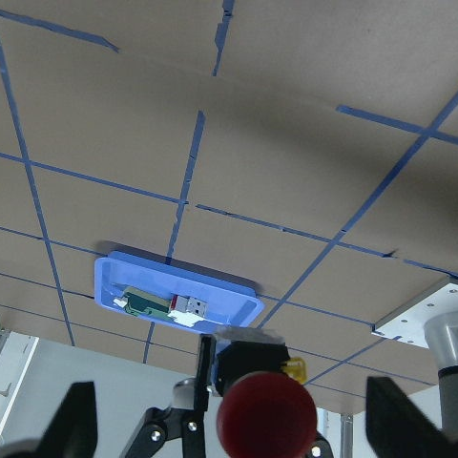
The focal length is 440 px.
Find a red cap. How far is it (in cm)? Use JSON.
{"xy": [266, 415], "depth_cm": 18.5}
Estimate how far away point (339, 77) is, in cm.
43.8
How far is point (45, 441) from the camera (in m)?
0.111
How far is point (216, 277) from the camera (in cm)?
84.2
